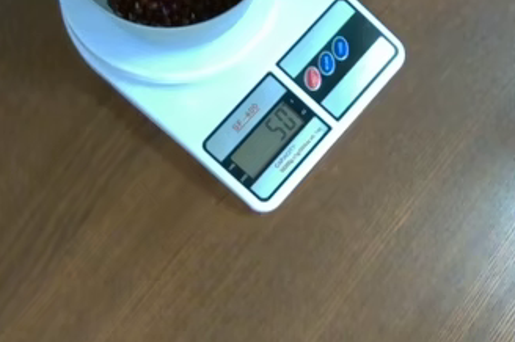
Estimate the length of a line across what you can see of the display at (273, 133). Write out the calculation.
Actual span ~ 5.2 cm
Edges: (241, 168), (294, 111)
Apparent span = sqrt((294 - 241)**2 + (168 - 111)**2) = 78 px
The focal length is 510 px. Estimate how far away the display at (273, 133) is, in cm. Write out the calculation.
Distance = focal length * actual span / apparent span = 510 * 5.2 / 78 = 34.0 cm
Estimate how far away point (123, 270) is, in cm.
33.1
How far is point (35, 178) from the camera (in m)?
0.339
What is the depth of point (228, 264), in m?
0.335
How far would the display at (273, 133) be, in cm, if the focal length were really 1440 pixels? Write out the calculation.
Distance = focal length * actual span / apparent span = 1440 * 5.2 / 78 = 96.0 cm
